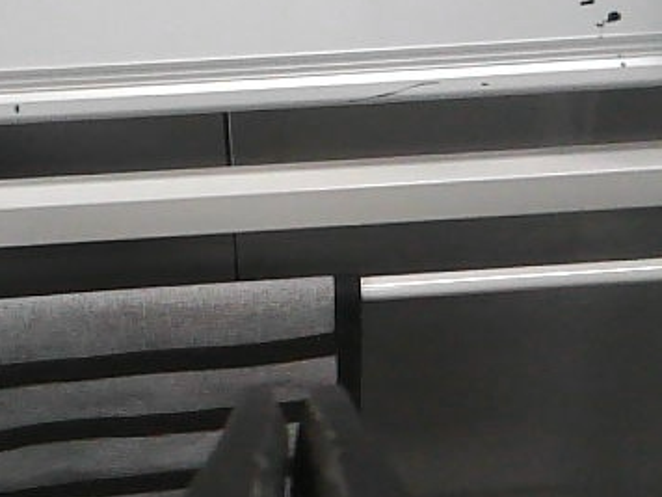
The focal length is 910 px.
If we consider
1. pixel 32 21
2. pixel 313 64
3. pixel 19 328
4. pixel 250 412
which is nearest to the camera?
pixel 250 412

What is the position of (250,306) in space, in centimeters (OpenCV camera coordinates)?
(-3.3, 2.4, 37.8)

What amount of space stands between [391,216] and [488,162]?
0.043 m

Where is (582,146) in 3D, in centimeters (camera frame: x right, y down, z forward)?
(9.9, -4.0, 36.3)

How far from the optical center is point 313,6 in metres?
0.301

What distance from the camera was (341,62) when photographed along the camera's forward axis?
315 millimetres

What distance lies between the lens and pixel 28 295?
0.368 m

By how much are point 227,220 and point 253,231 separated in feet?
0.060

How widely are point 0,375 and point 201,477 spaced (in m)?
0.315

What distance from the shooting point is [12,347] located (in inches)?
14.65

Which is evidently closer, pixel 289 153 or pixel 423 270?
pixel 289 153

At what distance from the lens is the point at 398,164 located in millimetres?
353

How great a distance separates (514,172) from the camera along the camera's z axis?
35.3cm

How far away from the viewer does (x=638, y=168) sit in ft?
1.164

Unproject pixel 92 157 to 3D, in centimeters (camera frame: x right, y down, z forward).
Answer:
(-8.9, -3.4, 33.5)

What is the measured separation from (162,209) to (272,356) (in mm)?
89

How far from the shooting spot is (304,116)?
0.329 metres

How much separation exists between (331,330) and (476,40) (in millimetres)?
139

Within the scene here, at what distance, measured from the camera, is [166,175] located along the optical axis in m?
0.345

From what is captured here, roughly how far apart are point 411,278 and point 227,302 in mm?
78

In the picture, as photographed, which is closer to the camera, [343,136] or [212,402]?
[343,136]

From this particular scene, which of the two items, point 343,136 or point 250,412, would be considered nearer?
point 250,412

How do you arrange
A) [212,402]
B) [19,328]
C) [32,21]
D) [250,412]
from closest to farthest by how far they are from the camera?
1. [250,412]
2. [32,21]
3. [19,328]
4. [212,402]
